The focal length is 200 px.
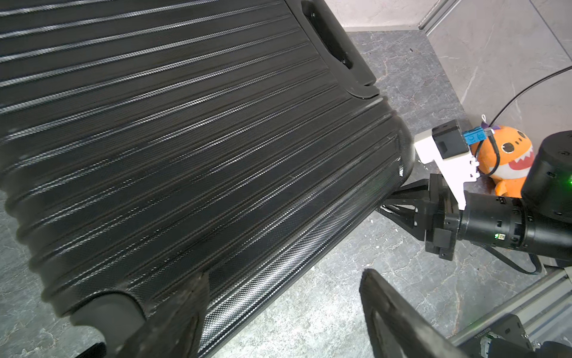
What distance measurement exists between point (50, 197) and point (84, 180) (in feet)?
0.062

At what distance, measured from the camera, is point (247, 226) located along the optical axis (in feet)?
0.506

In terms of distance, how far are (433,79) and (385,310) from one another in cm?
71.8

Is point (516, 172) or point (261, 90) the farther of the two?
point (516, 172)

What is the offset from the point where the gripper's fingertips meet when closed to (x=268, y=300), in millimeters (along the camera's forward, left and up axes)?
(51, 12, -36)

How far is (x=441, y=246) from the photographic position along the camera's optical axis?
24.3 centimetres

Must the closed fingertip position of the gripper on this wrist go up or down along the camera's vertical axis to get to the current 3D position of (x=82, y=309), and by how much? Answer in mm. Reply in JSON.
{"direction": "down", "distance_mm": 24}

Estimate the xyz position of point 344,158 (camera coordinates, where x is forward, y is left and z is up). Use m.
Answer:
(0.192, -0.057, 0.013)

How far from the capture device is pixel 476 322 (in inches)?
15.89

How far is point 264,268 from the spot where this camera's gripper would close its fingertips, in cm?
5.9

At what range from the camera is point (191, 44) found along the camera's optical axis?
184 millimetres

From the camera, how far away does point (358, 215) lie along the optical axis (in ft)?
0.603

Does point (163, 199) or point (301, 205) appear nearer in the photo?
point (163, 199)

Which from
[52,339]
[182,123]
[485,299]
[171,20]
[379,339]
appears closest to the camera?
[379,339]

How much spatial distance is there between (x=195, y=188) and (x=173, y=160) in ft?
0.087

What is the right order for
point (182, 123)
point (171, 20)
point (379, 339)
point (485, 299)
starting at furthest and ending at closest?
point (485, 299) > point (171, 20) > point (182, 123) > point (379, 339)

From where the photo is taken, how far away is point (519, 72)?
1.626ft

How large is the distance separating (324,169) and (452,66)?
2.338 ft

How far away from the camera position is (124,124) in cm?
15.0

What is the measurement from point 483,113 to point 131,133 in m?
0.821

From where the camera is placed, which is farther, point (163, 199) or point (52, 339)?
point (52, 339)

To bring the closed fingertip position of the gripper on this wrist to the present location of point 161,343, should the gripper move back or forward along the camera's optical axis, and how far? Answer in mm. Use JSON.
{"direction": "back", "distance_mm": 34}

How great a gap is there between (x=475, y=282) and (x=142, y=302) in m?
0.600

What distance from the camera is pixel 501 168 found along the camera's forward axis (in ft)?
1.511

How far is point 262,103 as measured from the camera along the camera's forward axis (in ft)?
0.611

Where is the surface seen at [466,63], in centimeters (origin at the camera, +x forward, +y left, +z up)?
(58.4, -53.1, 30.3)

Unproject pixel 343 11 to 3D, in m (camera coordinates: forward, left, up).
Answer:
(0.526, -0.153, 0.400)
